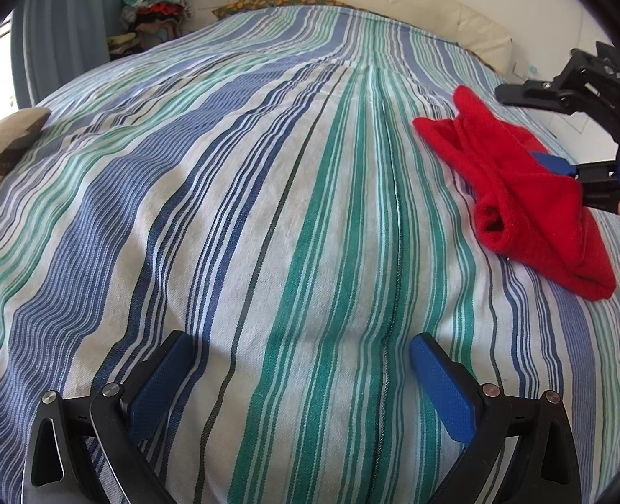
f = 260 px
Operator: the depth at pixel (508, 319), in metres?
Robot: 0.098 metres.
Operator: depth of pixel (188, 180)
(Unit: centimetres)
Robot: 12.7 centimetres.
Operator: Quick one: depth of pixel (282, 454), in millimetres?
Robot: 60 millimetres.
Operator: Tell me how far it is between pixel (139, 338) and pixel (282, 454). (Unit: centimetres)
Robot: 6.3 centimetres.
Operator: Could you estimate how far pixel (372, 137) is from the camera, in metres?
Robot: 0.185 metres.
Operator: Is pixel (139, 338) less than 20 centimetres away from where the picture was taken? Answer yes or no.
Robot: Yes.
